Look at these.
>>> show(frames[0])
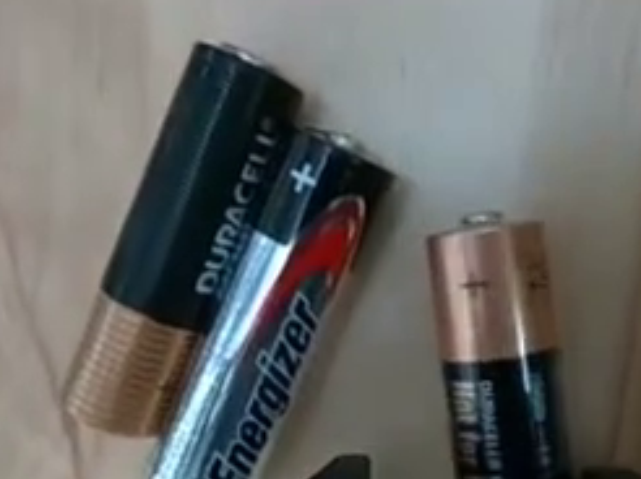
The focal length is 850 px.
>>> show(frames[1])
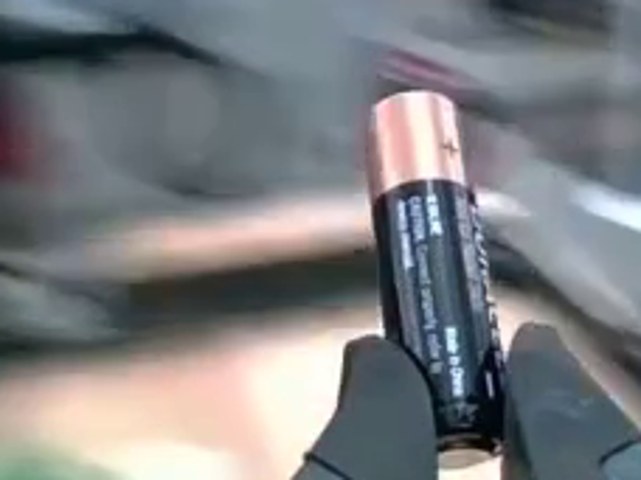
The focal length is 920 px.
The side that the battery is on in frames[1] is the right.
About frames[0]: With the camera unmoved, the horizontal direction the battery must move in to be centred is right.
